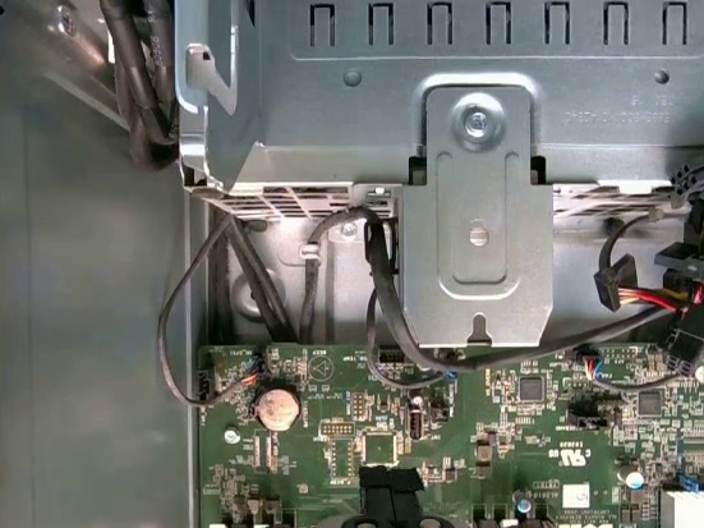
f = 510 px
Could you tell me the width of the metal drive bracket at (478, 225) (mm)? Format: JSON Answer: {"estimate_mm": 48}
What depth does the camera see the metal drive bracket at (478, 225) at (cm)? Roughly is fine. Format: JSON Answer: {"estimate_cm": 16}
